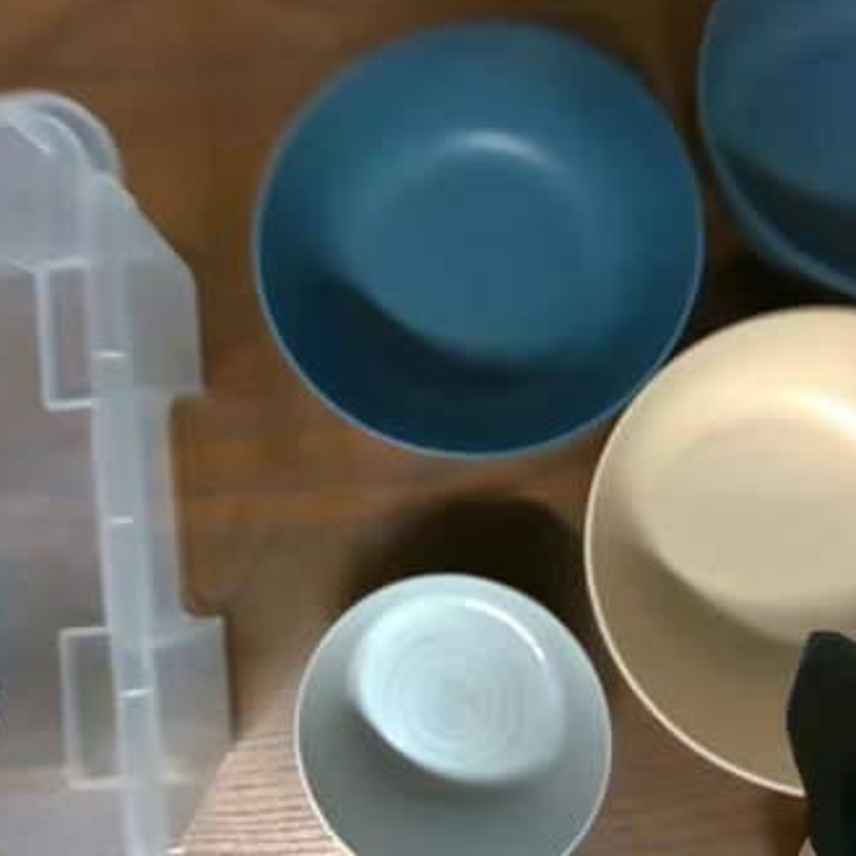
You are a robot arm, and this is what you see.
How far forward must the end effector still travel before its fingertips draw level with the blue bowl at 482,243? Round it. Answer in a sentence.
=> To be level with the blue bowl at 482,243, the gripper must still advance 0.30 m.
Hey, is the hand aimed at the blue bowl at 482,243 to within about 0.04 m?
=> no
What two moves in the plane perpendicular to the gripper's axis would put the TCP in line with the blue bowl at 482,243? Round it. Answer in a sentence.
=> The alignment correction needed for the blue bowl at 482,243 in the gripper's frame is 0.05 m right and 0.03 m down.
